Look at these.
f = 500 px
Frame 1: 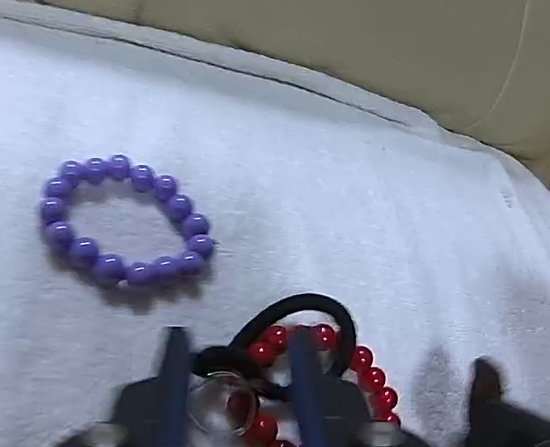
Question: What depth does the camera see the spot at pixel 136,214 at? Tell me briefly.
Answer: Somewhere near 16.7 centimetres.

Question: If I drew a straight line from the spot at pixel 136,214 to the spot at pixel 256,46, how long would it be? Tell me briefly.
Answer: About 14.0 centimetres apart.

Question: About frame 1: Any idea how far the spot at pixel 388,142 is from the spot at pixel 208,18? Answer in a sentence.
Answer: It's about 12.7 centimetres.

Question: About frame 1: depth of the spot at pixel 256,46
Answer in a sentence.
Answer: The spot at pixel 256,46 sits about 26.3 centimetres away.

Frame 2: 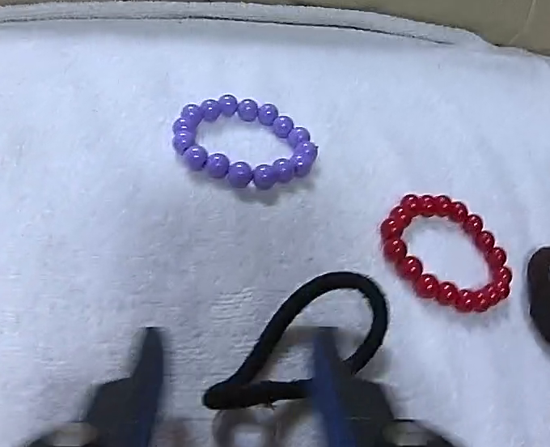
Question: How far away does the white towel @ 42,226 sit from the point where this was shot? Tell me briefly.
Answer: Roughly 16.1 centimetres.

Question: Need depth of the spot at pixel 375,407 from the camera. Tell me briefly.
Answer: About 9.4 centimetres from the camera.

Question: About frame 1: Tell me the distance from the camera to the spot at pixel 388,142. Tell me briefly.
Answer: Maybe 29.0 centimetres.

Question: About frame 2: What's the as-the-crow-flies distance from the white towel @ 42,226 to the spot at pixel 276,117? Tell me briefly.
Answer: approx 10.9 centimetres

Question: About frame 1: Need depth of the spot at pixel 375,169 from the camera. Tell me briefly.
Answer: Maybe 26.2 centimetres.

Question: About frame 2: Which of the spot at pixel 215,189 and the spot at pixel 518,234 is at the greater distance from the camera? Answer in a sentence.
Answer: It would be the spot at pixel 518,234.

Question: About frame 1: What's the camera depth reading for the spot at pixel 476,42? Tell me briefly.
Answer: 31.7 centimetres.

